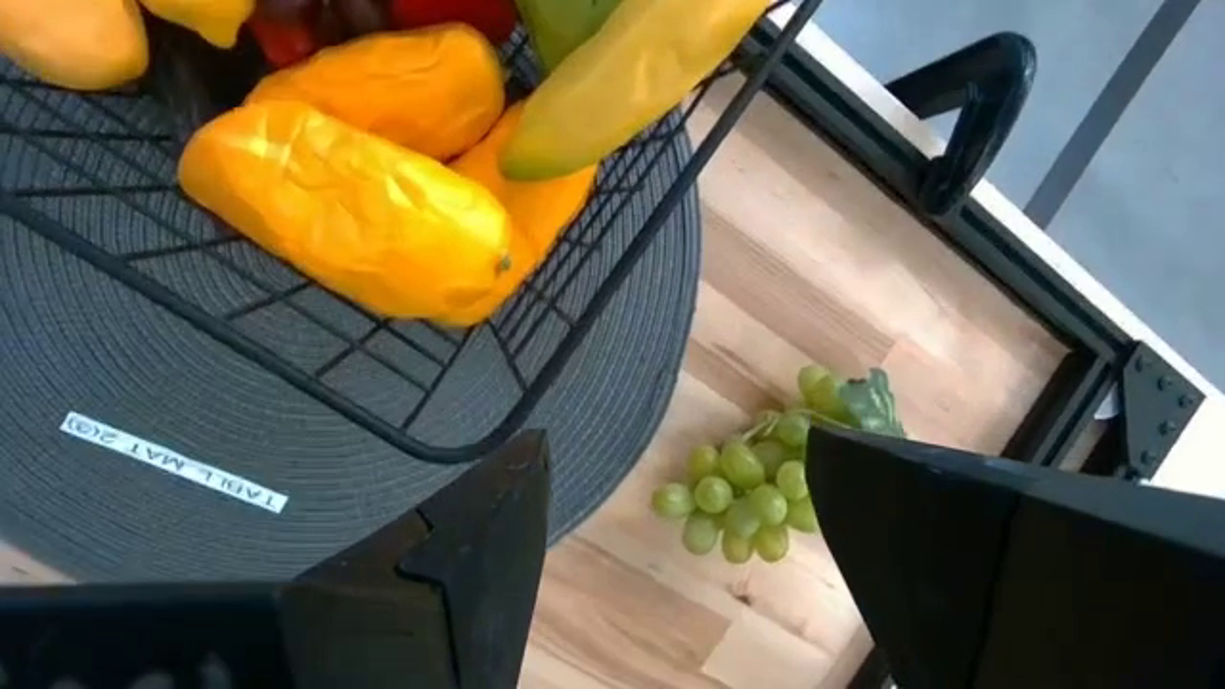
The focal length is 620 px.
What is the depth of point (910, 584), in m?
0.07
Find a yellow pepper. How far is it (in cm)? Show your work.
Location: (355, 207)
Edge pixels: (202, 130), (494, 282)
Apparent span = √((494 − 202)² + (282 − 130)²) = 329 px
True span ≈ 10.7 cm
Depth = focal length × true span / apparent span = 620 × 10.7 / 329 = 20.2 cm
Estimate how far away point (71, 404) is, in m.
0.28
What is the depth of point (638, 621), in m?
0.34
